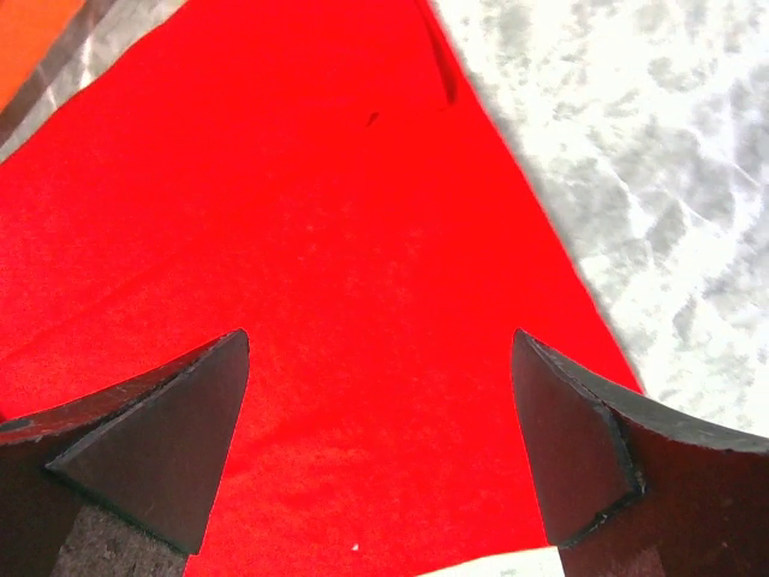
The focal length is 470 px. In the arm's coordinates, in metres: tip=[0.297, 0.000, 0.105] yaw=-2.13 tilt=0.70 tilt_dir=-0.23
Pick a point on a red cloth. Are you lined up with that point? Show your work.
Red cloth: pixel (286, 171)
Going straight down, the gripper lands at: (435, 283)
Error right in the image ≈ -0.077 m
Error up in the image ≈ 0.055 m
Image right, in the arm's axes = (cos(yaw), sin(yaw)) = (cos(-2.13), sin(-2.13)) = (-0.531, -0.848)
Image up, in the arm's axes = (-sin(yaw), cos(yaw)) = (0.848, -0.531)
Move = error right × image right + error up × image up = -0.077 × (-0.531, -0.848) + 0.055 × (0.848, -0.531) = (0.088, 0.036) m
Target = tip + move = (0.297, 0.000) + (0.088, 0.036) = (0.385, 0.036) m
Distance to move = √(0.088² + 0.036²) = 0.095 m
Lined up (within 0.02 m)? 0.095 ≥ 0.02, so no
